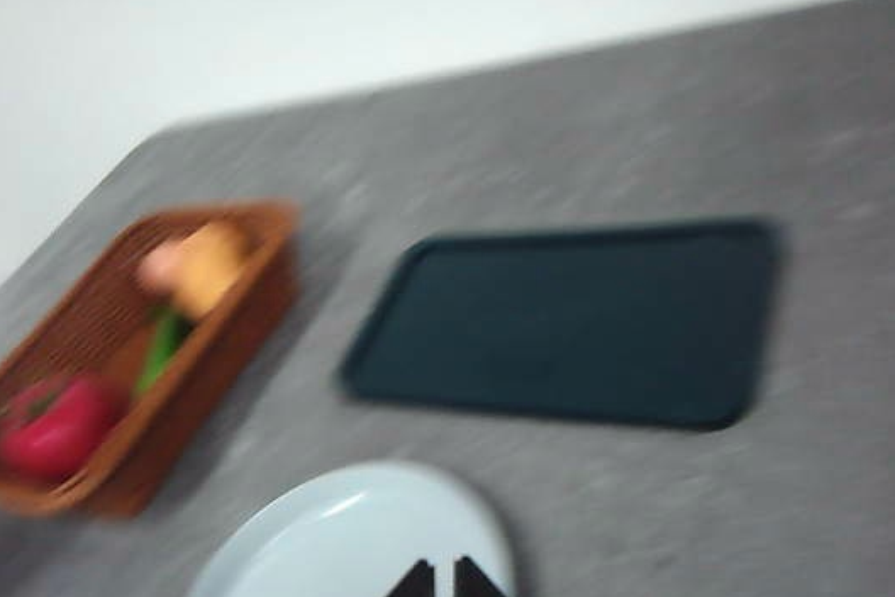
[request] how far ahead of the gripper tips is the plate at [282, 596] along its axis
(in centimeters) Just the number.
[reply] 24.6
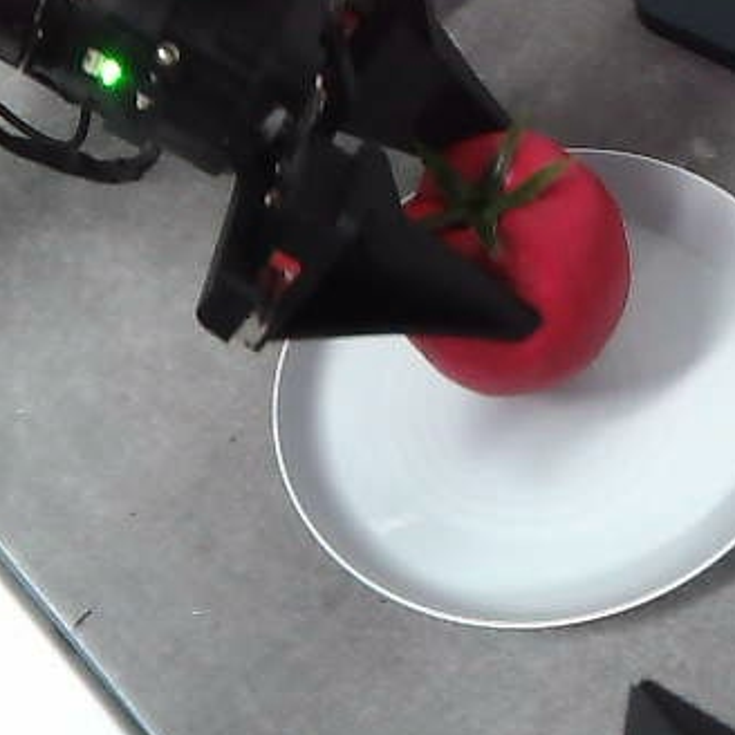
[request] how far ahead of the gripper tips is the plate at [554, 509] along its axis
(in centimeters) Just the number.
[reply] 21.4
